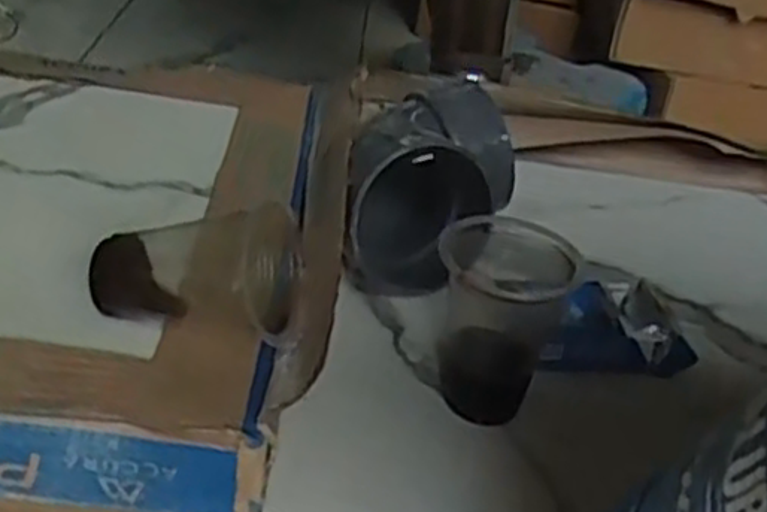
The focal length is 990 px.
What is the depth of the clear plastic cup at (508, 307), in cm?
52.1
